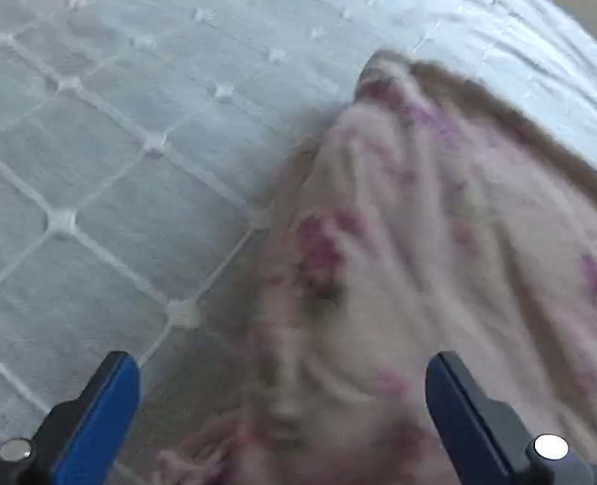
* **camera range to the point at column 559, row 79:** 63.6 centimeters
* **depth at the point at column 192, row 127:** 25.7 centimeters
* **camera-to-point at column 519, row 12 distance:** 81.1 centimeters
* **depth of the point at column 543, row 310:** 18.0 centimeters
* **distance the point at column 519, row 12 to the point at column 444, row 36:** 49.9 centimeters
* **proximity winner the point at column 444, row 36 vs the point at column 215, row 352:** the point at column 215, row 352
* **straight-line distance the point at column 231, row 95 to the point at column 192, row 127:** 4.6 centimeters
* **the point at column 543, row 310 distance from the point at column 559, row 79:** 64.5 centimeters
